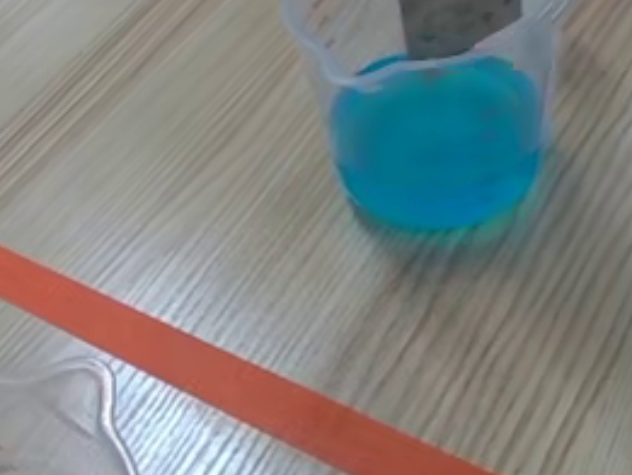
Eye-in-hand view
For this image, determine the depth of the spot at (185, 459). Report lengths in mm. Number only. -> 297
Tell me if the spot at (1, 18) is nearer to the camera than 1000 millimeters. Write 1 for yes and 0 for no. -> 1
Is the spot at (543, 352) more than 200 millimeters from where the picture was taken? Write 1 for yes and 0 for no. -> 1
Out of the spot at (233, 107) and the spot at (611, 292), which one is the farther away? -> spot at (233, 107)
Let me know the depth of the spot at (42, 396). Report lengths in mm. Number only. -> 219
The spot at (456, 88) is how far from the camera? Report lengths in mm. Number only. -> 287
Estimate the distance that separates the spot at (456, 88) and the spot at (543, 352). Report lengths in mm. Number only. -> 87
